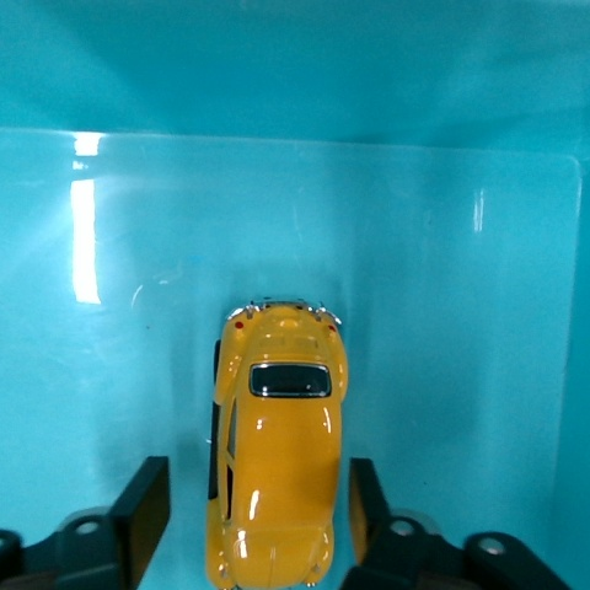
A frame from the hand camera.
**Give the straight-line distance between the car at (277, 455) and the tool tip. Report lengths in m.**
Distance from the claw tips to the car at (277, 455) is estimated at 0.027 m.

